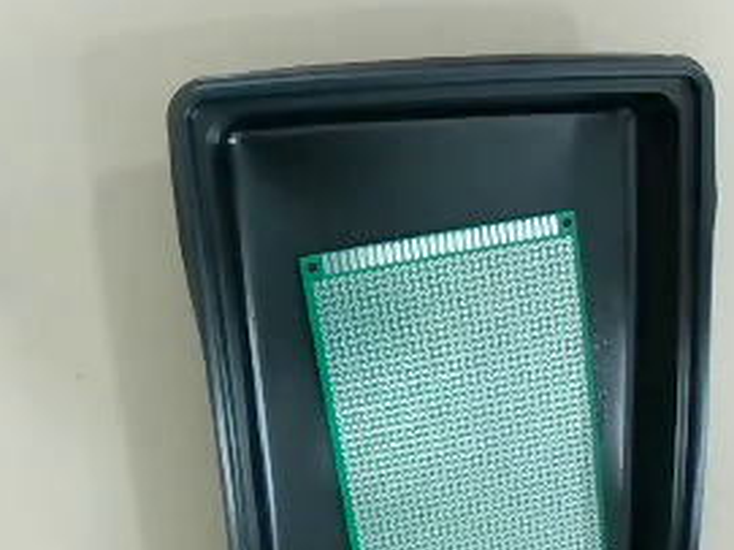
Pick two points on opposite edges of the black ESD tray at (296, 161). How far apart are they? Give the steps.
Real size ≈ 13.2 cm
Opposite edges: (214, 414), (704, 369)
Size in the image = √((704 - 214)² + (414 - 369)²) = 492 px
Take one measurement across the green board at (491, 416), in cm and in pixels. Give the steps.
Real size ≈ 7.9 cm
Opposite edges: (335, 445), (593, 398)
Size in the image = √((593 - 335)² + (445 - 398)²) = 262 px
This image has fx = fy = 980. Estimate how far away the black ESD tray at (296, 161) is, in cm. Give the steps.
Distance from the camera = focal length · real size / size in the image = 980 · 13.2 / 492 = 26.3 cm
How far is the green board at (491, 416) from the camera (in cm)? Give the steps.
Distance from the camera = focal length · real size / size in the image = 980 · 7.9 / 262 = 29.5 cm
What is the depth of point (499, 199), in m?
0.263
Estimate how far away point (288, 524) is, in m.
0.290
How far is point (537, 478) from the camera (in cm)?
29.0
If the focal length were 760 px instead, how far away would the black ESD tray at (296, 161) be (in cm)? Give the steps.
Distance from the camera = focal length · real size / size in the image = 760 · 13.2 / 492 = 20.4 cm
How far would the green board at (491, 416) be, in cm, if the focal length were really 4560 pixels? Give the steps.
Distance from the camera = focal length · real size / size in the image = 4560 · 7.9 / 262 = 137.5 cm
